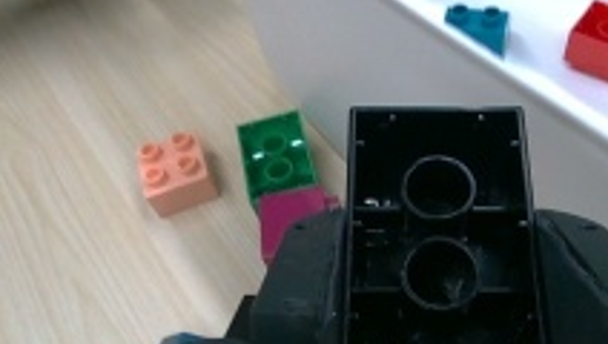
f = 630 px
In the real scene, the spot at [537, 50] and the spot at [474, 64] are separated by 210 millimetres, point to point.
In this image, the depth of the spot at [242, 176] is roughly 324 millimetres.
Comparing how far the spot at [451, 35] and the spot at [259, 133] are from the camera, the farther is the spot at [259, 133].
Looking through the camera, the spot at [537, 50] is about 327 millimetres away.
